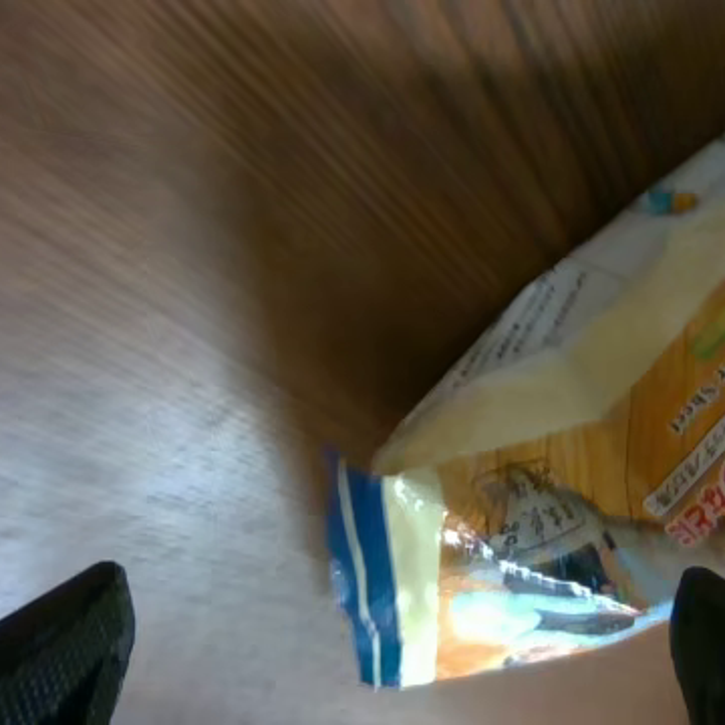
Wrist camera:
Input: Left or right of the gripper: the snack bag located at [609, 460]?
Output: Pretty sure it's right.
Input: If the hand keeps moving straight where it points, how far until the fingertips are level with the snack bag located at [609, 460]? Use inches.
Output: 2.0 in forward.
